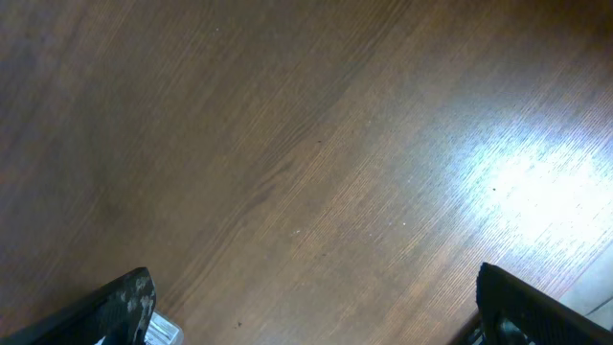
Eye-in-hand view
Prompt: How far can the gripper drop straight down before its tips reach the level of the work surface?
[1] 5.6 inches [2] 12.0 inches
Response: [2]

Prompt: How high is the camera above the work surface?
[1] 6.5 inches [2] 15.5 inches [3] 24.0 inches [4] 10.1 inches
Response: [2]

